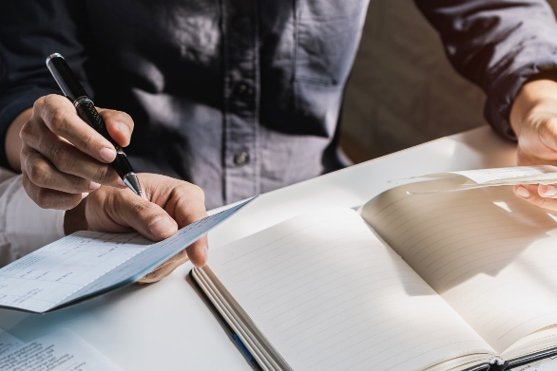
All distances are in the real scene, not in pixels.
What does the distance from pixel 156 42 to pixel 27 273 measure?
1.61ft

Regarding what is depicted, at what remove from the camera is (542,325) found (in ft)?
2.27

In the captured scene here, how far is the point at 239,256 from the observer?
793mm

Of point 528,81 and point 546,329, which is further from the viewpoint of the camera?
point 528,81

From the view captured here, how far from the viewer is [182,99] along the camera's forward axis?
114 centimetres

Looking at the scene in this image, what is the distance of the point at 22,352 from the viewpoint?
27.2 inches

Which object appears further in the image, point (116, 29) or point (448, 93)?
point (448, 93)

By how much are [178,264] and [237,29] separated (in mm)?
420

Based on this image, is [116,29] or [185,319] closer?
[185,319]

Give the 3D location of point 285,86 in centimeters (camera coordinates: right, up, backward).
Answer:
(1, 14, -116)

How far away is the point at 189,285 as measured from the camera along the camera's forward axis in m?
0.79

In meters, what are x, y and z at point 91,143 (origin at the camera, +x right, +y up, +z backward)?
(-0.18, 0.04, -0.75)

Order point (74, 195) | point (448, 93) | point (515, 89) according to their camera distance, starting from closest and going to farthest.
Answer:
1. point (74, 195)
2. point (515, 89)
3. point (448, 93)

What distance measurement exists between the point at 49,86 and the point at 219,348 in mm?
510

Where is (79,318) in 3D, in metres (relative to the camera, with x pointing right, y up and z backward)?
(-0.19, -0.13, -0.74)

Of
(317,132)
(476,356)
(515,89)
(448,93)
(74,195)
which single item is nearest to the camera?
(476,356)

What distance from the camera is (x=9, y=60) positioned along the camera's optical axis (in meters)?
1.04

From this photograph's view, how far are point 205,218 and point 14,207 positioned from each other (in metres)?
0.31

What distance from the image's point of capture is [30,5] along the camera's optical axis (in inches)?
41.7

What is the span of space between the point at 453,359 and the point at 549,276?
149 millimetres

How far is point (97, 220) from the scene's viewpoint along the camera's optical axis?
80cm

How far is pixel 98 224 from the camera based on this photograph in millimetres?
804

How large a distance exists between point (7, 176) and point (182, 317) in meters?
0.36
